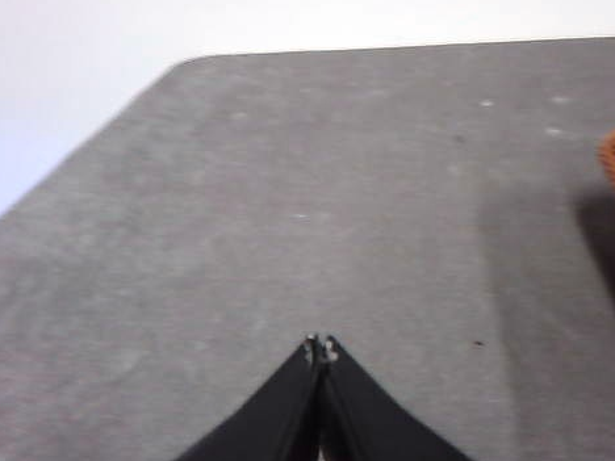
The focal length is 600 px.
(1) Find which of the surface at x=521, y=319 and the surface at x=45, y=58 lies farther from the camera.
Solution: the surface at x=45, y=58
(2) Tell which is farther away: the surface at x=480, y=191 or the surface at x=200, y=389.
Solution: the surface at x=480, y=191
(3) 0.6 meters: is the surface at x=567, y=209 farther than that from the camera? True or false?
Solution: false
(4) How far does the surface at x=343, y=359 lie from the point of view of this shot?
Solution: 0.119 meters
(5) I want to know how far the surface at x=539, y=456 is from the camera.
Solution: 0.240 meters
(6) Taking depth into account, what's the distance between the surface at x=521, y=319 and the surface at x=539, y=456?
Solution: 0.084 meters
